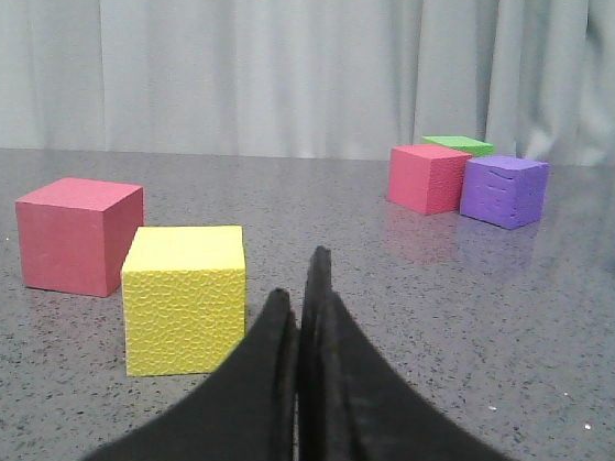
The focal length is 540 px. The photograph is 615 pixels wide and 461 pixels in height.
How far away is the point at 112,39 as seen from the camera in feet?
2.358

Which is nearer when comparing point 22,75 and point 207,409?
point 207,409

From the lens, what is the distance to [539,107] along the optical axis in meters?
0.802

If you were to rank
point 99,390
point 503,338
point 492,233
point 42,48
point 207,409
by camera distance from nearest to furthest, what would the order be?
1. point 207,409
2. point 99,390
3. point 503,338
4. point 492,233
5. point 42,48

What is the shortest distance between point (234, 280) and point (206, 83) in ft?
1.770

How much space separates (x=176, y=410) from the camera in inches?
2.66

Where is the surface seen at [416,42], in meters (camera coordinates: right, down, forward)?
(0.154, -0.266, 0.754)

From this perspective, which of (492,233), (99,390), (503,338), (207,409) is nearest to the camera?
(207,409)

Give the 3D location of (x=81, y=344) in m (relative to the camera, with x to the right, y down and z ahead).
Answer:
(-0.126, 0.064, 0.308)

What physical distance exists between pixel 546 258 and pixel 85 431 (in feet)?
1.247

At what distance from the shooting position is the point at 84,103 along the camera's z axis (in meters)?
0.746

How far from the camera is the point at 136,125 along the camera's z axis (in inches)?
29.91

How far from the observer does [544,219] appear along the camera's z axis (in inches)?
22.23

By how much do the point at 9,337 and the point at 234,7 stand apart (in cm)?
55.2

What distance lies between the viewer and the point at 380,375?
80mm

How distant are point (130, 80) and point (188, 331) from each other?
1.831 ft

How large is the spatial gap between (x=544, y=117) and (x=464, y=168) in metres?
0.322

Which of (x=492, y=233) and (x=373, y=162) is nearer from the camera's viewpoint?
(x=492, y=233)

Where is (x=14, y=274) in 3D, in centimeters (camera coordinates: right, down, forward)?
(-20.8, 3.1, 38.8)

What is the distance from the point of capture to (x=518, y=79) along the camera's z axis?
0.771 meters

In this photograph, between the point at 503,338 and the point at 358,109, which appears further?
the point at 358,109

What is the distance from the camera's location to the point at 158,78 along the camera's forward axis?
74.0 cm

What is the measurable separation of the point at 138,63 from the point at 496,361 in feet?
2.029
